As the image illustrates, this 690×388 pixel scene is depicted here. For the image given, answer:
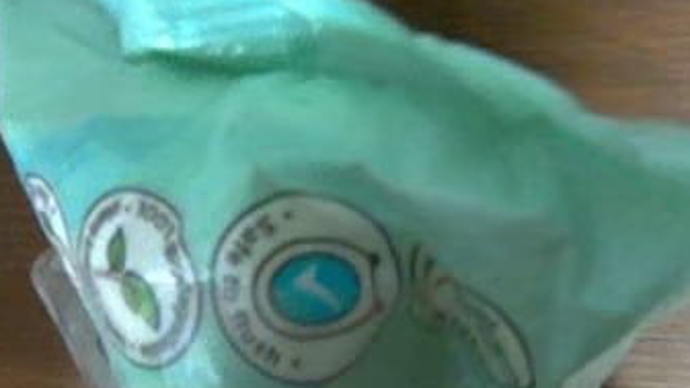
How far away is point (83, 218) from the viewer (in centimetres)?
6.9

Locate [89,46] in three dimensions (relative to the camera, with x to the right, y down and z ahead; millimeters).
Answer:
(-28, -16, 76)

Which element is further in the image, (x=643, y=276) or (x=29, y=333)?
(x=29, y=333)

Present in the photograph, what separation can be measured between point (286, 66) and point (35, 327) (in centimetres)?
7.5

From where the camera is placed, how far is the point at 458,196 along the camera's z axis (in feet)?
0.225

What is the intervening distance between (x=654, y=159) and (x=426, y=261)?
32 mm

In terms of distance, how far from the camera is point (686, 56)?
0.251 feet

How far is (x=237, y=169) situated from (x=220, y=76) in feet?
0.042

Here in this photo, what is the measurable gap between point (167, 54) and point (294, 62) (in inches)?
0.54

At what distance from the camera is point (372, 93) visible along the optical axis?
73 mm

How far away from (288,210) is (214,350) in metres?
0.016

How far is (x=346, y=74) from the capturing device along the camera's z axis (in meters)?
0.074

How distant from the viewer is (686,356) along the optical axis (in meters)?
0.085

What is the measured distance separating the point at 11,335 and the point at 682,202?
0.112m

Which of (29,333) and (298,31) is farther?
(29,333)

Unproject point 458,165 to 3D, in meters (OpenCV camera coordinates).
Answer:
(0.012, -0.003, 0.071)

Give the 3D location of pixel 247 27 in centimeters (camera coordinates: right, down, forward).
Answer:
(-1.0, -1.8, 7.4)

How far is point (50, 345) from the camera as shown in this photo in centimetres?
11.9

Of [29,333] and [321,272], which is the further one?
[29,333]

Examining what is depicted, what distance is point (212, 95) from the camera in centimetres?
7.2

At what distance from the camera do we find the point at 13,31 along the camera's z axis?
3.11 inches
